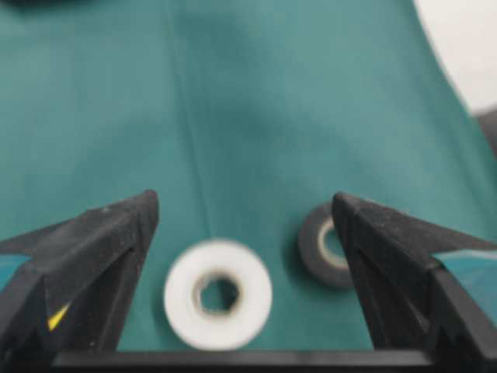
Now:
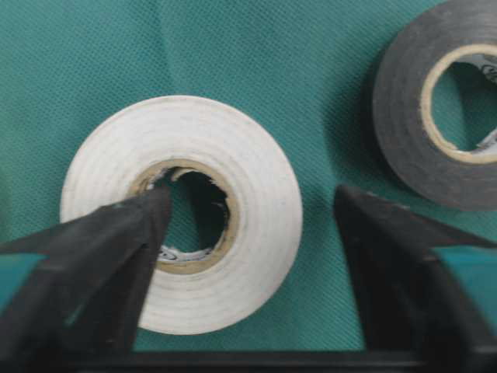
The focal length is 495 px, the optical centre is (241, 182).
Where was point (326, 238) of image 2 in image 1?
[287, 315]
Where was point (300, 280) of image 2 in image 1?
[276, 336]
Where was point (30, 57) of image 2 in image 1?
hidden
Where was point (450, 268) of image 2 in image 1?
on the gripper
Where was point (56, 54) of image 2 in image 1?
[162, 235]
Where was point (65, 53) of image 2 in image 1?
[166, 234]
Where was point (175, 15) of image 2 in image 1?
[214, 217]
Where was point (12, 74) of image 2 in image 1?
hidden
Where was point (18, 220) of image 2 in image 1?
[141, 311]
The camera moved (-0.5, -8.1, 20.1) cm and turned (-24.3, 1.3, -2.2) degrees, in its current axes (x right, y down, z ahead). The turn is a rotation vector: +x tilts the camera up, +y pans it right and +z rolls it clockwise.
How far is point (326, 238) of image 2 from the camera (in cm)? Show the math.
Match in image 1: (287, 315)
Lens distortion: small
With the camera's turn undone = (287, 315) rotated by (24.3, -1.3, 2.2) degrees = (274, 103)
Parallax in y = 103 - 238 = -135 px
Pixels from centre = 103 - 182 = -79 px
Depth = (focal length · move down - pixels from centre · move ahead) / parallax = (495 · (-8.1) - (-79) · 20.1) / (-135) = (-4009.5 - (-1587.9)) / (-135) = -2421.6 / (-135) = 17.9 cm
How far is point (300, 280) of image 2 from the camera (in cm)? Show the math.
Match in image 1: (276, 336)
Lens distortion: small
With the camera's turn undone = (276, 336) rotated by (24.3, -1.3, 2.2) degrees = (262, 122)
Parallax in y = 122 - 280 = -158 px
Pixels from centre = 122 - 182 = -60 px
Depth = (focal length · move down - pixels from centre · move ahead) / parallax = (495 · (-8.1) - (-60) · 20.1) / (-158) = (-4009.5 - (-1206)) / (-158) = -2803.5 / (-158) = 17.7 cm
